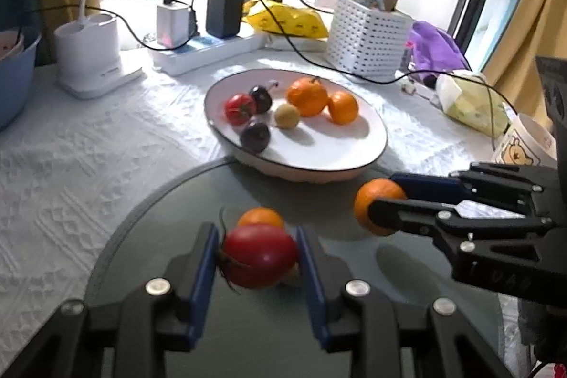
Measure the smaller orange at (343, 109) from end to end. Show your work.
Actual size ≈ 3.6 cm
Opposite edges: (338, 91), (347, 124)
Size in the image = √((347 - 338)² + (124 - 91)²) = 34 px
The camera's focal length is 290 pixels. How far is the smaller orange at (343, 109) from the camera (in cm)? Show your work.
Distance from the camera = focal length × actual size / size in the image = 290 × 3.6 / 34 = 30.7 cm
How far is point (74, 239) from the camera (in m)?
0.17
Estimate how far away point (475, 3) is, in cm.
69.8
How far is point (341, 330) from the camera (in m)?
0.07
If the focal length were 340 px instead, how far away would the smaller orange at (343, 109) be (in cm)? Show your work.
Distance from the camera = focal length × actual size / size in the image = 340 × 3.6 / 34 = 36.0 cm
